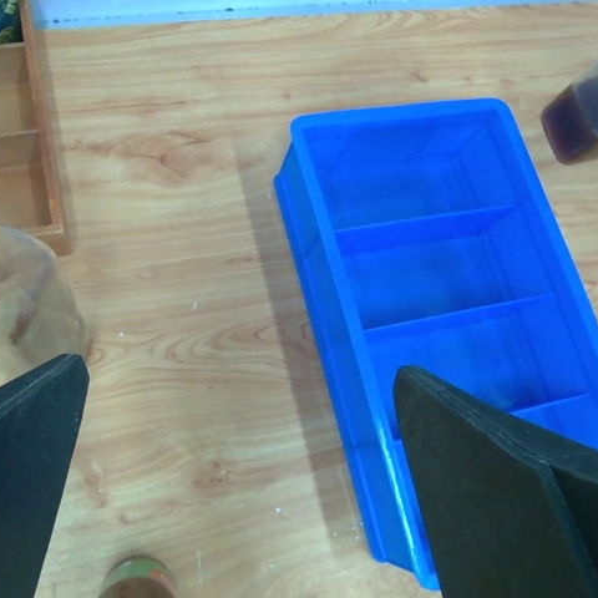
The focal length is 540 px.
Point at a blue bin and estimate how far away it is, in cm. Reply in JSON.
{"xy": [441, 280], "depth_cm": 48.7}
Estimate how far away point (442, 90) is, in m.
0.561
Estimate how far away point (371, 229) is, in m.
0.430
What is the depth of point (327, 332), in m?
0.433
